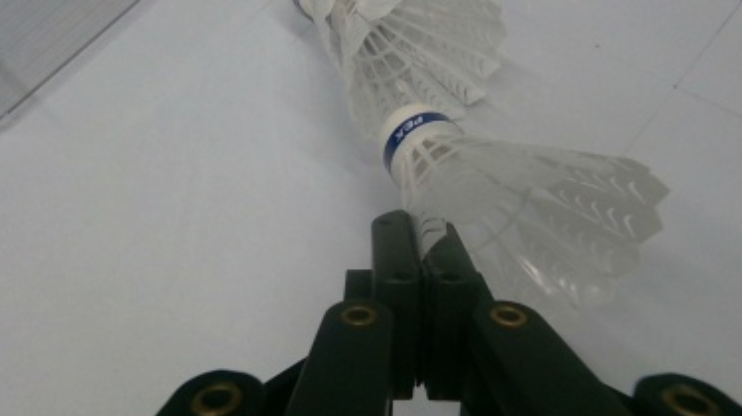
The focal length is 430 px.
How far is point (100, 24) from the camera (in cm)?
23.1
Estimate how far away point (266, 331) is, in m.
0.160
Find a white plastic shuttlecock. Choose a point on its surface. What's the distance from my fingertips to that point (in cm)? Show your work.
Where the fingertips would meet: at (408, 262), depth ≈ 11.2 cm
White plastic shuttlecock: at (548, 208), depth ≈ 12.4 cm
Ahead = object depth - fingertip depth = 12.4 - 11.2 = 1.2 cm
Right of the fingertips ≈ 4.1 cm
Down from the fingertips ≈ -1.5 cm
Total distance = √(ahead² + right² + down²) = √(1.2² + 4.1² + (-1.5)²) = 4.5 cm
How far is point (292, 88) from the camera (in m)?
0.197
